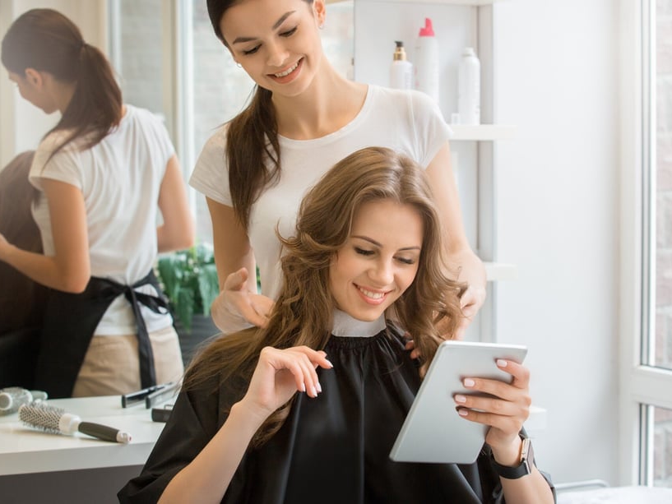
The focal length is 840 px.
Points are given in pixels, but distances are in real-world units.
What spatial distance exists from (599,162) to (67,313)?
152 cm

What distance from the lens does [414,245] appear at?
4.91ft

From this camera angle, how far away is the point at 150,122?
2.14 metres

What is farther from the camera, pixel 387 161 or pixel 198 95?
pixel 198 95

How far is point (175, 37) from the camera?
216 centimetres

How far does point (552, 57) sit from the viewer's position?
7.67 ft

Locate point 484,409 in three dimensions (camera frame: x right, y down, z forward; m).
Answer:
(0.24, 0.25, 1.34)

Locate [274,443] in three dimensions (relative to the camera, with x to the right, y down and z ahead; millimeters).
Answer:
(-111, 344, 1503)

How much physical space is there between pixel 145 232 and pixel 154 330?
262mm

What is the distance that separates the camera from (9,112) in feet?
6.55

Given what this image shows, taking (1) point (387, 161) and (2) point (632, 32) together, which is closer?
(1) point (387, 161)

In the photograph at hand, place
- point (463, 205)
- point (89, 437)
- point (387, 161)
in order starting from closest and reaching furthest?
1. point (387, 161)
2. point (89, 437)
3. point (463, 205)

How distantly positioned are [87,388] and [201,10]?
102 cm

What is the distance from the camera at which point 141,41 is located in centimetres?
211

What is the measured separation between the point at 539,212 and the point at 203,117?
965 millimetres

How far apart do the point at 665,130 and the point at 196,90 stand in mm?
1300

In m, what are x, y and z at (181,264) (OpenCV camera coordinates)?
(-0.40, 0.03, 2.17)

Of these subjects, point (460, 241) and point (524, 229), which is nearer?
point (460, 241)

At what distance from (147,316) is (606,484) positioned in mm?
1408

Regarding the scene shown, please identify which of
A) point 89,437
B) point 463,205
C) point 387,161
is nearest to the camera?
point 387,161

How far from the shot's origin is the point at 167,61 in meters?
2.15

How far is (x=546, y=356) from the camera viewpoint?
240 centimetres

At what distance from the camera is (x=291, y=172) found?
174cm
